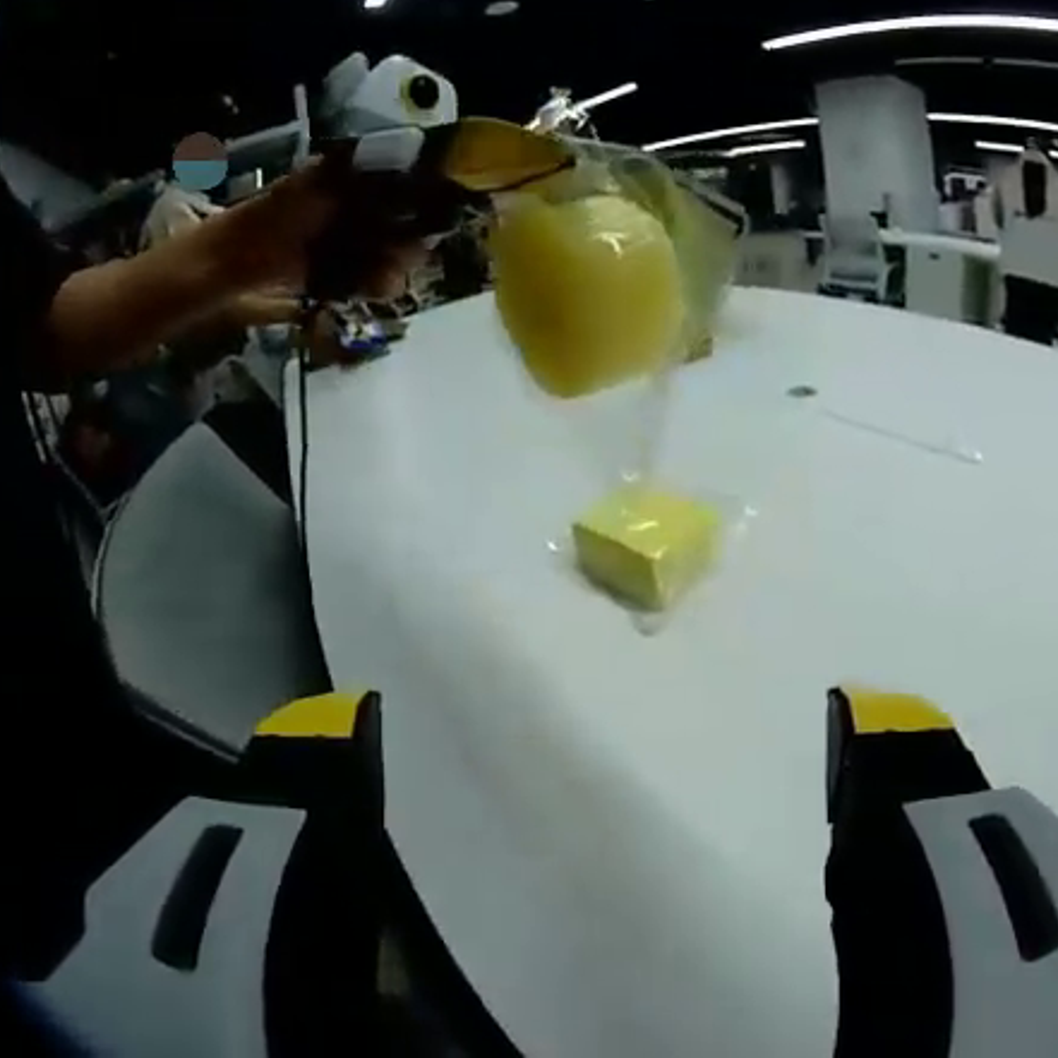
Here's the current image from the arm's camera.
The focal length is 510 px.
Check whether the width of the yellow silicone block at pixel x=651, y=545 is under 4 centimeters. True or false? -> false
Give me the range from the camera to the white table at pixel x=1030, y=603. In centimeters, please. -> 25.4 centimeters
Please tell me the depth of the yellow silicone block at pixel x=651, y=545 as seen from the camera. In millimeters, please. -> 329 millimeters
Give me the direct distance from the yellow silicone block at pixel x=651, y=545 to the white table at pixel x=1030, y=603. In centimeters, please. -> 28.3 centimeters
